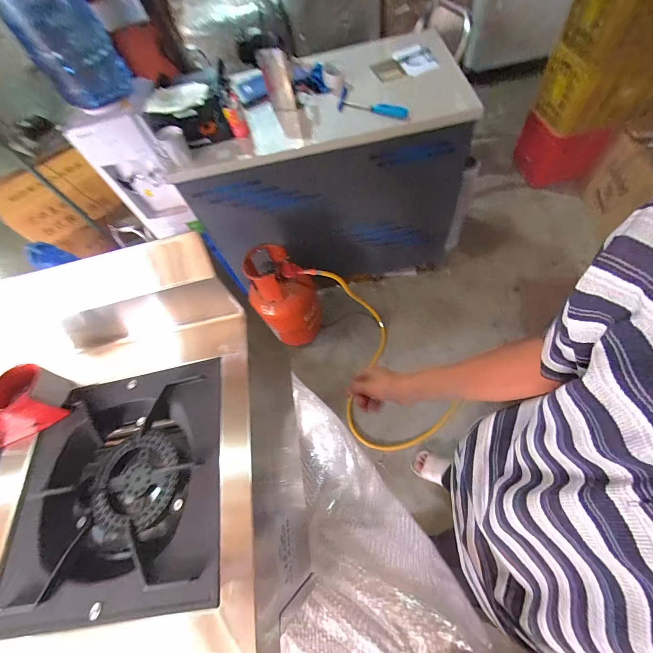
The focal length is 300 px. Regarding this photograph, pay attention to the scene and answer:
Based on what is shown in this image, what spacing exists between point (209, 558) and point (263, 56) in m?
1.571

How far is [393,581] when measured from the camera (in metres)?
0.474

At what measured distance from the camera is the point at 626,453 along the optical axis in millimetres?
211

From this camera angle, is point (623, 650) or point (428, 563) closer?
point (623, 650)

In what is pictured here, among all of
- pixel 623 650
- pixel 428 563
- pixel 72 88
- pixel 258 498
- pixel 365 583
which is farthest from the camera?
pixel 72 88

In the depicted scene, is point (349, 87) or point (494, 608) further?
point (349, 87)

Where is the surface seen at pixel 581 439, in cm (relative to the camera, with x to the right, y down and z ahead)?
(21.5, 9.6, 25.6)

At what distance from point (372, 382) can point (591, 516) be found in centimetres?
34.0

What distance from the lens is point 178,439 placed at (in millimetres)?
457

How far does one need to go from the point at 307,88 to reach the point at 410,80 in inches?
16.87

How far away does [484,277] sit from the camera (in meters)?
1.918

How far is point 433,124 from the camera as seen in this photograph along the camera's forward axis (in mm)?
1062

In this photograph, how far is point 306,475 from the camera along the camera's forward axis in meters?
0.745

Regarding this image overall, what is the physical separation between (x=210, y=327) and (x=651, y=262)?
0.510 meters

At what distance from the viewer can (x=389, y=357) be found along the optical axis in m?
1.657

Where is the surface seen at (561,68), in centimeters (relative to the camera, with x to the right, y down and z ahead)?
(104.4, -114.8, 134.7)

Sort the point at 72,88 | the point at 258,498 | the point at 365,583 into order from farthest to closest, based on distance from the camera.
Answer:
the point at 72,88 > the point at 258,498 > the point at 365,583

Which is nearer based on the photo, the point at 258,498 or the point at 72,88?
the point at 258,498

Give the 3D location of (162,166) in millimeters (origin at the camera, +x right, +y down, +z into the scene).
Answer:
(-730, -713, 1350)

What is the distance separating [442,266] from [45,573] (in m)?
1.890

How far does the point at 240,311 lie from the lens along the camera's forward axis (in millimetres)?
486

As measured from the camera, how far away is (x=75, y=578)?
1.241 ft

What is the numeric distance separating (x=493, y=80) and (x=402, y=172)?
1.483m
